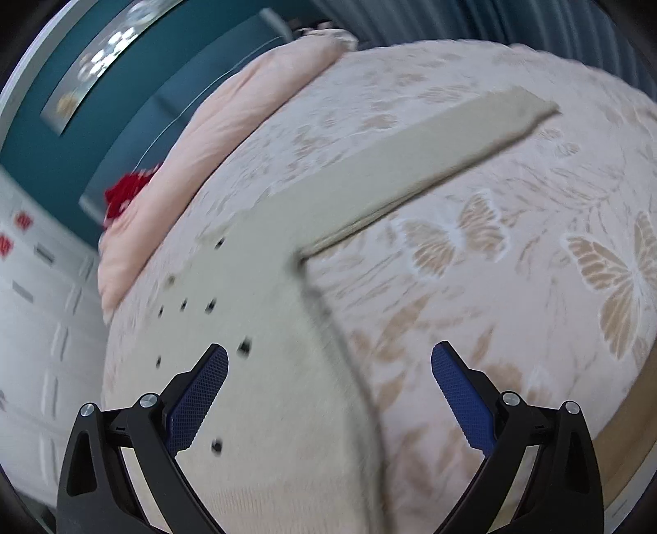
distance from the sweater seen at (263, 369) to point (290, 197) is roughly 10.4 inches
Judging by eye, point (196, 449) is 9.1 inches from the camera.
The sweater seen at (263, 369) has a depth from the camera of 9.5 inches.
From the viewpoint, point (194, 178) is farther than point (365, 486) by approximately 27.5 inches.
A string stretched from point (127, 367) to point (365, 486) would measure 25.5 inches.
The estimated depth of point (127, 367) from the camera is 18.6 inches.
